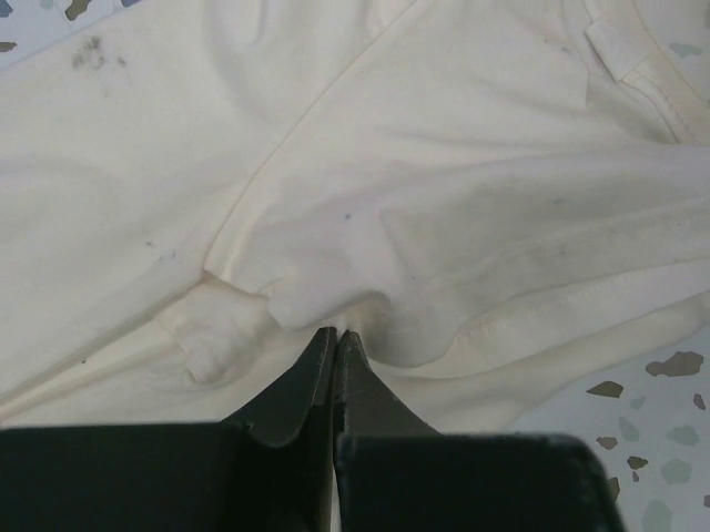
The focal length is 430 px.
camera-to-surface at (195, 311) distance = 0.178 m
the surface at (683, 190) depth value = 0.146 m
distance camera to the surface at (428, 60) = 0.201 m
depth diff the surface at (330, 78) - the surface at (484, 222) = 0.038 m
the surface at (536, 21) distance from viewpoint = 0.212 m
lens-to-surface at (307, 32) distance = 0.183 m
